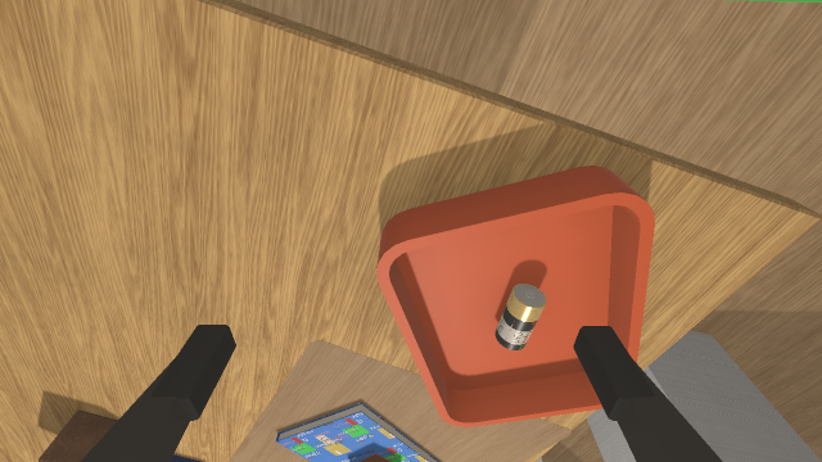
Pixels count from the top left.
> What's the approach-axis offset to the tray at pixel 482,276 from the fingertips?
It's 0.137 m.
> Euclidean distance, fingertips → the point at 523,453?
The fingertips are 0.447 m from the point at 523,453.
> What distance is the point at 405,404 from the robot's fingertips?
The point at 405,404 is 0.316 m away.
